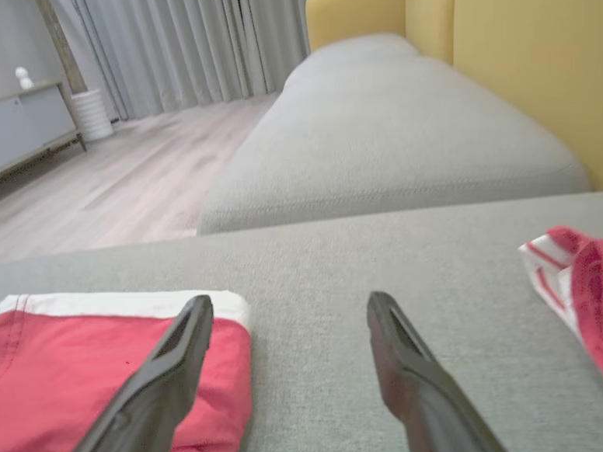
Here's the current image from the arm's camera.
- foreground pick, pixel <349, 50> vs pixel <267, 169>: pixel <267, 169>
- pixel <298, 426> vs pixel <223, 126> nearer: pixel <298, 426>
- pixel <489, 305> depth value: 0.23 m
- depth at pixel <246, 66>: 3.51 m
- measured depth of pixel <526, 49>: 0.76 m
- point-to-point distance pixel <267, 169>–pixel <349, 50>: 1.52 m
